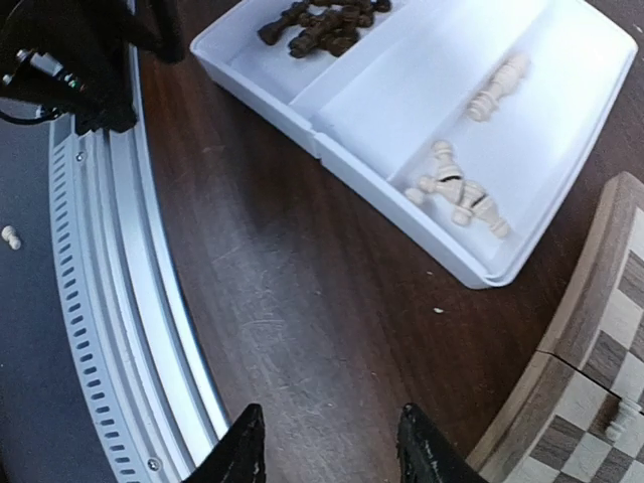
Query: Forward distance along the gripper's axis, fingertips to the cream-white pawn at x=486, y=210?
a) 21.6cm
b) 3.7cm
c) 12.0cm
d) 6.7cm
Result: c) 12.0cm
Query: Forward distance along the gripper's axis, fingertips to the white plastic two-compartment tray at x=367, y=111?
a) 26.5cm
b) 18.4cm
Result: b) 18.4cm
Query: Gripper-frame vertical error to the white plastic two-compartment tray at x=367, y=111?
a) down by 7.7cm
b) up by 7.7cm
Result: b) up by 7.7cm
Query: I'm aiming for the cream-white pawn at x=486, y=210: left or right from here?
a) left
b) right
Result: b) right
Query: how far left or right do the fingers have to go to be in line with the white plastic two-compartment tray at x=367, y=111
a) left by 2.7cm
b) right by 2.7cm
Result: b) right by 2.7cm
